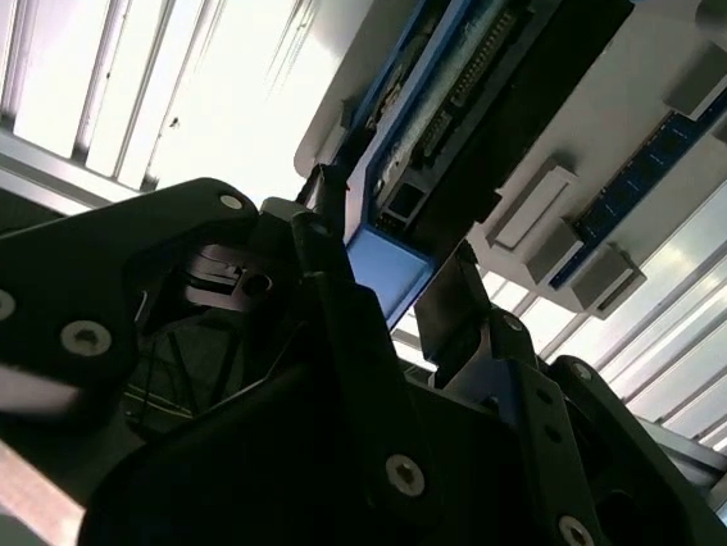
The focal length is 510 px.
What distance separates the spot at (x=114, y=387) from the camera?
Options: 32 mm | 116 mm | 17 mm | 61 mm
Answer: 61 mm
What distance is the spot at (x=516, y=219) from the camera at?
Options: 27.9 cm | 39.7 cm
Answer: 27.9 cm
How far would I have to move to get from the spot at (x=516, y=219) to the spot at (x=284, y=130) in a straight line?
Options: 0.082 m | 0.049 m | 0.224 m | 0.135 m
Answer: 0.135 m
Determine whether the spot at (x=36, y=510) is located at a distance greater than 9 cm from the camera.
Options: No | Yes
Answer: No
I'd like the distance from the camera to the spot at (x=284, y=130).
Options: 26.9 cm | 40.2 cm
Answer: 26.9 cm
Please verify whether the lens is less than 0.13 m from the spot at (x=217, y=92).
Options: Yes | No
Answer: No
